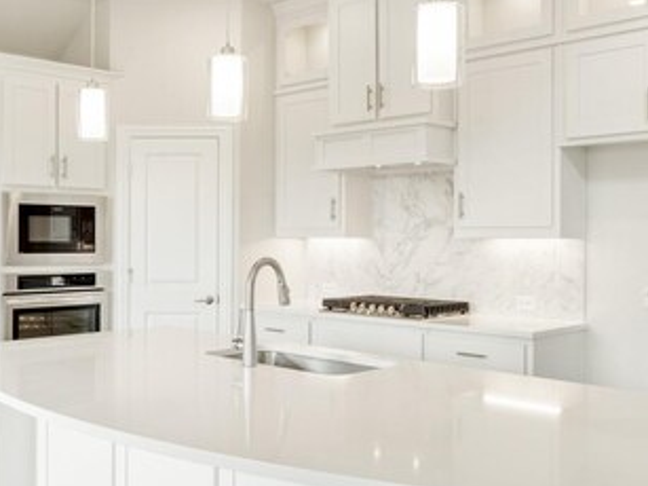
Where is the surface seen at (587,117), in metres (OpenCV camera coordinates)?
(1.24, -0.60, 4.10)

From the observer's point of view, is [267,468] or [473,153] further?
[473,153]

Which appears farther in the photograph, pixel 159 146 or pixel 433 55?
pixel 159 146

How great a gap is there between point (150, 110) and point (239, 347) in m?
2.58

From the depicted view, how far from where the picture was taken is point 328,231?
17.0 ft

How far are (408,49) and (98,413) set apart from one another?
312 centimetres

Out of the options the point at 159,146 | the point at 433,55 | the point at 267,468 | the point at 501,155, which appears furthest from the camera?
the point at 159,146

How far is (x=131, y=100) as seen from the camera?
17.1 feet

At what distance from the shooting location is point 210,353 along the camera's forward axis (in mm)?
2993

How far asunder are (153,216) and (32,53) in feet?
4.77

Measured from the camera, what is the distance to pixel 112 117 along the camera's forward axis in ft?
16.9

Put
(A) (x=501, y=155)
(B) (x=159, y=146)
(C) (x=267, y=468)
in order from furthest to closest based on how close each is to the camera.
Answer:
(B) (x=159, y=146) > (A) (x=501, y=155) > (C) (x=267, y=468)

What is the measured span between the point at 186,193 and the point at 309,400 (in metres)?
3.14

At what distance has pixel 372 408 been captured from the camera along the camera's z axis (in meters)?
2.18

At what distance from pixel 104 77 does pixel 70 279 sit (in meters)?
1.30

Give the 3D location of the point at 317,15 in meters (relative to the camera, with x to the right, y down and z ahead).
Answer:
(-0.05, -1.46, 5.31)

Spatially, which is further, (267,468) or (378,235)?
(378,235)

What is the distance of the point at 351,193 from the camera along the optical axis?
17.0 ft

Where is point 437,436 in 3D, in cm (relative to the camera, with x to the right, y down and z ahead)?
(25, 43, 190)

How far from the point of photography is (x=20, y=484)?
125 inches

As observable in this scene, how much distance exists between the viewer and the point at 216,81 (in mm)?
2649

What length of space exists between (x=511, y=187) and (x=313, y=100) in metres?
1.52

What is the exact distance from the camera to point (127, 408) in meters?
2.05
